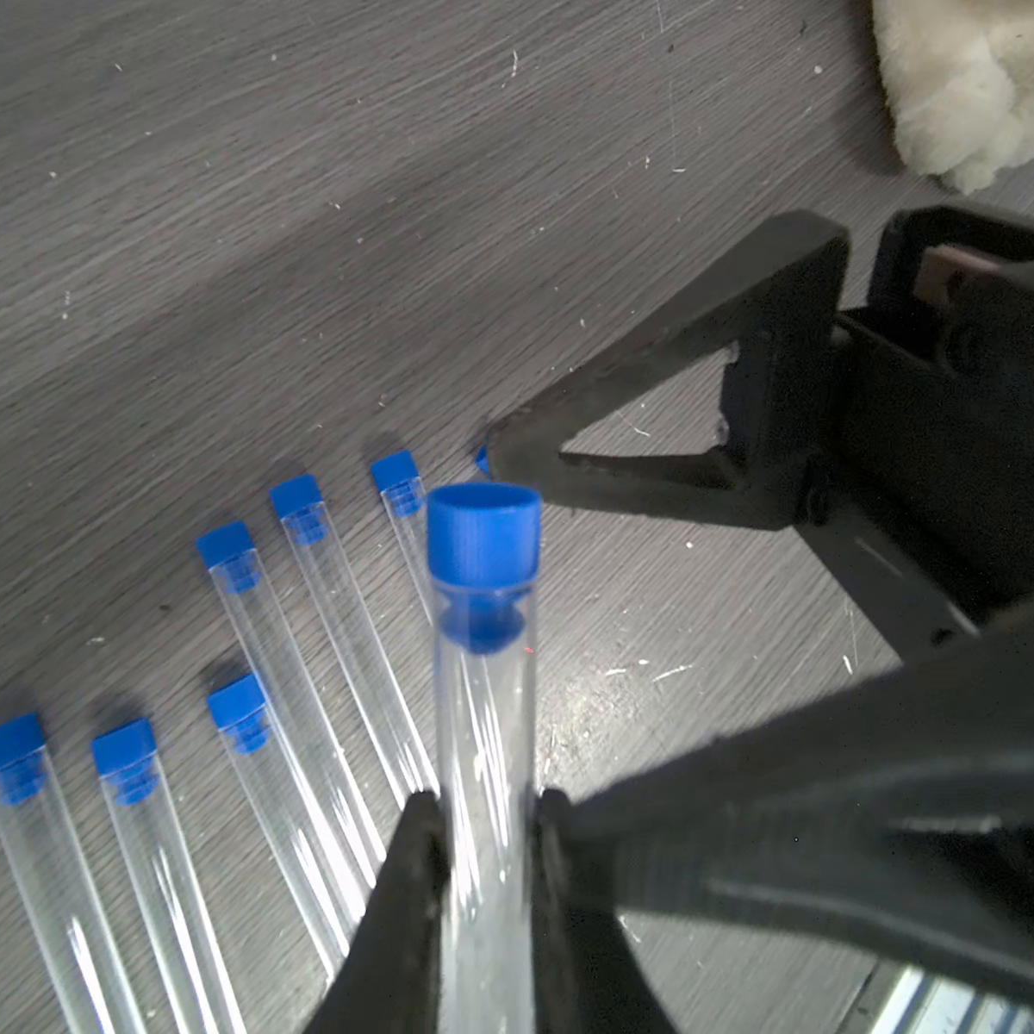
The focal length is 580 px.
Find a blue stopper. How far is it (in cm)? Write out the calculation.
Pixel: (125, 751)
Edges: (117, 728), (141, 800)
Apparent size = sqrt((141 - 117)**2 + (800 - 728)**2) = 76 px
True size ~ 2.3 cm
Distance from the camera = focal length * true size / apparent size = 580 * 2.3 / 76 = 17.6 cm
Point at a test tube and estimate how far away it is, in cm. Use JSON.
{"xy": [9, 751], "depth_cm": 16.7}
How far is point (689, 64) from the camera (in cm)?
29.1
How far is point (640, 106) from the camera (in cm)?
27.7
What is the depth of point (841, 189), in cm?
31.4
